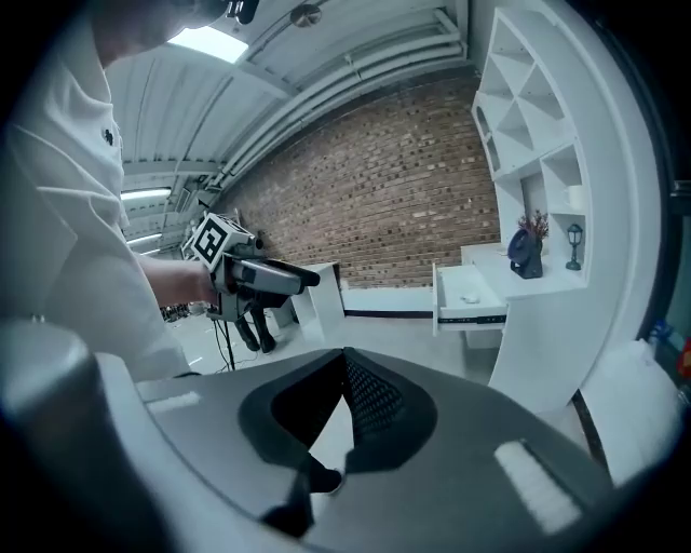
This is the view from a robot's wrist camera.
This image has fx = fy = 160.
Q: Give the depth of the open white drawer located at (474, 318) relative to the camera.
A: Close to 19.8 in.
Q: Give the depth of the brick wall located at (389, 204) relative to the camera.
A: Close to 60.3 in.
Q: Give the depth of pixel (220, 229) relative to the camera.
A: Close to 7.5 in.
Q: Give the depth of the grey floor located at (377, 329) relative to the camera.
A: Close to 66.2 in.
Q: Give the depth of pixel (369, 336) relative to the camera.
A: Close to 62.8 in.
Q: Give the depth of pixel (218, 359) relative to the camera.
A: Close to 61.5 in.
